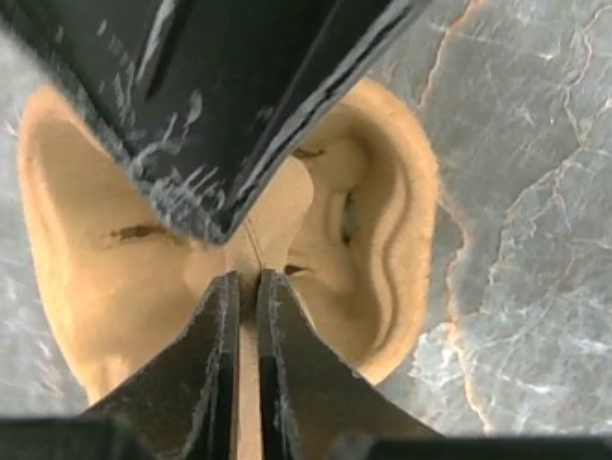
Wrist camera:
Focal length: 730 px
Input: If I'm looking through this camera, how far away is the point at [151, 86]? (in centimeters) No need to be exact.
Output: ~10 centimeters
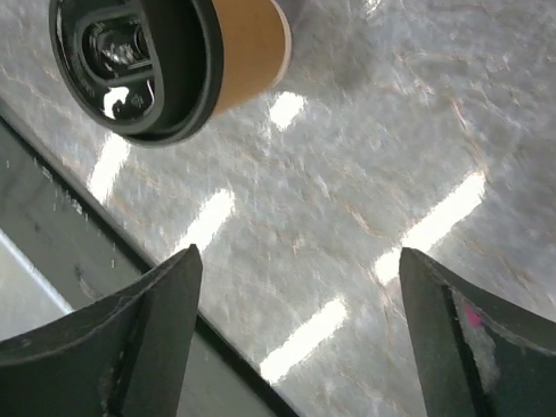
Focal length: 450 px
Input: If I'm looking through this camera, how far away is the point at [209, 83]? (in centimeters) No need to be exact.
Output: ~18 centimeters
